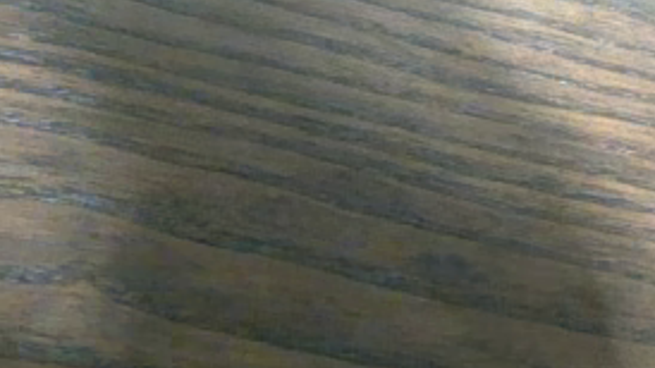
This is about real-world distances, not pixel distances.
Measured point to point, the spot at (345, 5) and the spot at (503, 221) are 0.048 metres apart.
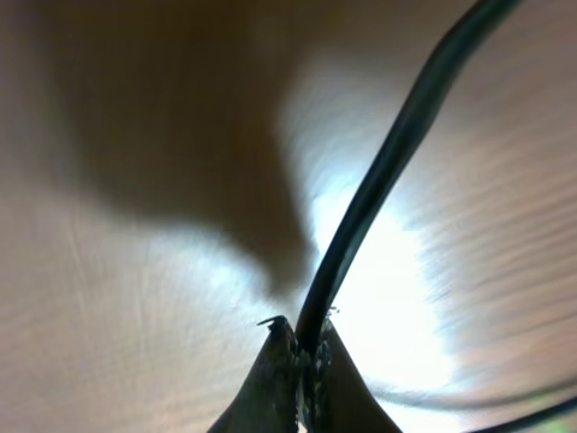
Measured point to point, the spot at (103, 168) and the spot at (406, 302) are 0.089 metres apart.
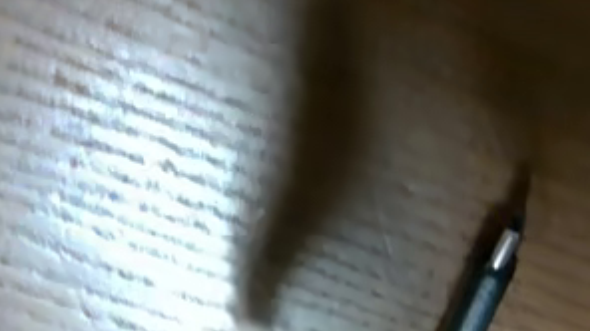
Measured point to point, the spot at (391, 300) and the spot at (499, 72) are 0.042 metres apart.
